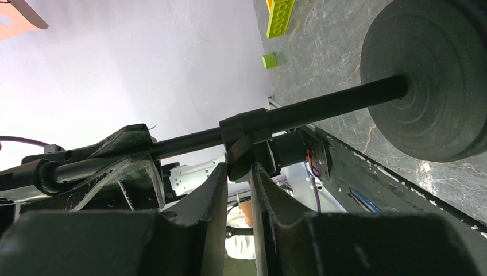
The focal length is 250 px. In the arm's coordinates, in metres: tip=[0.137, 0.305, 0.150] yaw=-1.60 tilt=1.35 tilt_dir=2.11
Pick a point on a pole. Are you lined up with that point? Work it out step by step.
Pole: pixel (321, 109)
Spot straight below the gripper: (437, 112)
Offset right in the picture ≈ -0.022 m
Offset up in the picture ≈ -0.006 m
Picture right, in the arm's axes = (cos(yaw), sin(yaw)) = (cos(-1.60), sin(-1.60)) = (-0.029, -1.000)
Picture up, in the arm's axes = (-sin(yaw), cos(yaw)) = (1.000, -0.029)
Move = offset right * picture right + offset up * picture up = -0.022 * (-0.029, -1.000) + (-0.006) * (1.000, -0.029) = (-0.005, 0.022) m
Target = tip + move = (0.137, 0.305) + (-0.005, 0.022) = (0.132, 0.327) m
Length of the move = sqrt((-0.005)^2 + 0.022^2) = 0.023 m
Lined up (within 0.02 m)? 0.023 >= 0.02, so no
